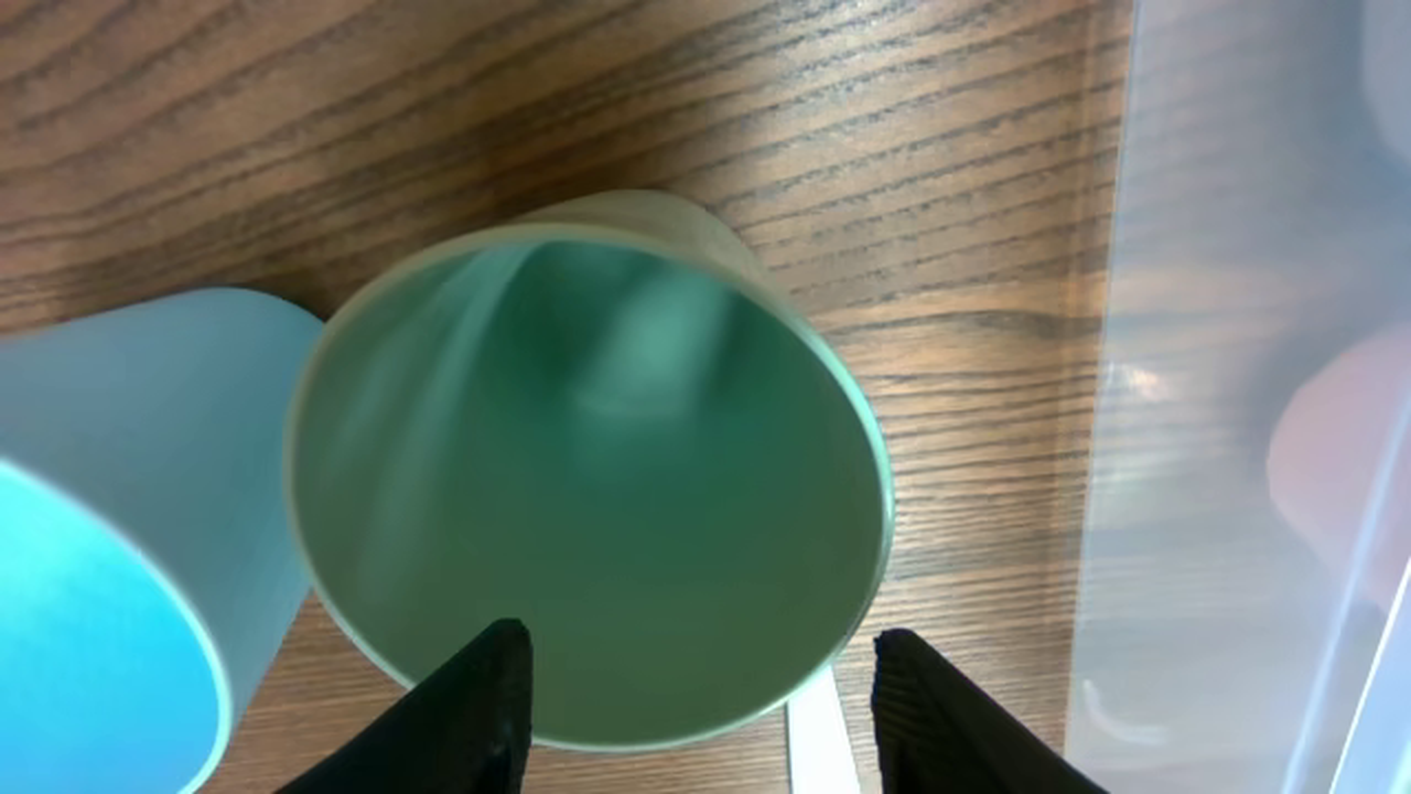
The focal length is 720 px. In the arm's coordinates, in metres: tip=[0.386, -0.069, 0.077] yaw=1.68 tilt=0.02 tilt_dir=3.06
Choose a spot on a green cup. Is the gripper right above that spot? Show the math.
Green cup: at (585, 455)
Spot straight below the gripper: (703, 428)
Gap right in the image ≈ -0.026 m
Gap up in the image ≈ -0.005 m
Image right, in the arm's axes = (cos(yaw), sin(yaw)) = (cos(1.68), sin(1.68)) = (-0.109, 0.994)
Image up, in the arm's axes = (-sin(yaw), cos(yaw)) = (-0.994, -0.109)
Move = gap right * image right + gap up * image up = -0.026 * (-0.109, 0.994) + (-0.005) * (-0.994, -0.109) = (0.008, -0.025) m
Goal = tip + move = (0.386, -0.069) + (0.008, -0.025) = (0.394, -0.094) m
Distance to move = sqrt(0.008^2 + (-0.025)^2) = 0.026 m
Lined up (within 0.02 m)? 0.026 >= 0.02, so no
